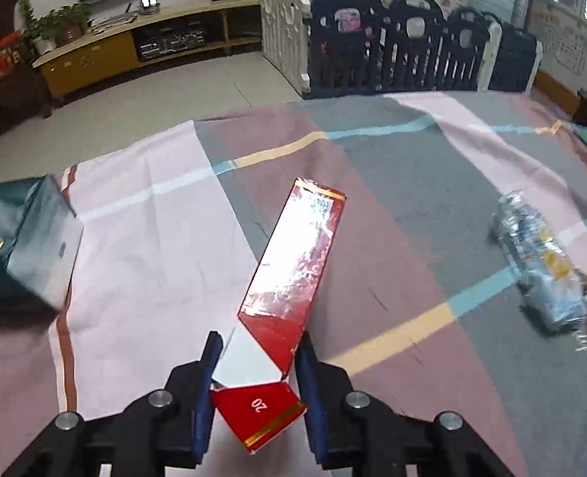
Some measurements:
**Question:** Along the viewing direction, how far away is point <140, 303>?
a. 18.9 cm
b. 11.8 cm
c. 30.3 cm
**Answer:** a. 18.9 cm

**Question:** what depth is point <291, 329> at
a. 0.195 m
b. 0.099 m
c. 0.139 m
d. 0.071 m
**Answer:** b. 0.099 m

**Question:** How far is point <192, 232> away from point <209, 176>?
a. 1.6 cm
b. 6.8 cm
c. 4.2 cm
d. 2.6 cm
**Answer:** b. 6.8 cm

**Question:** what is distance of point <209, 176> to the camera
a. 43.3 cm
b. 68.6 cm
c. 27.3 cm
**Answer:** c. 27.3 cm

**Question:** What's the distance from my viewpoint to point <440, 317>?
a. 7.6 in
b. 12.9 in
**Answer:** a. 7.6 in

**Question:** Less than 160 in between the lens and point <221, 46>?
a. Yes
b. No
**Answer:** a. Yes

